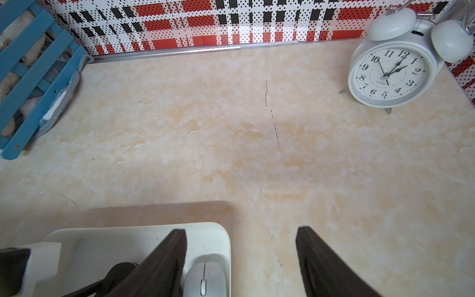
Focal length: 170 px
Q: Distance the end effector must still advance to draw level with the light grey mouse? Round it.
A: About 6 centimetres along the axis.
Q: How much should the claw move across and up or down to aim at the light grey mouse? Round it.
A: About 4 centimetres to the left and 15 centimetres down.
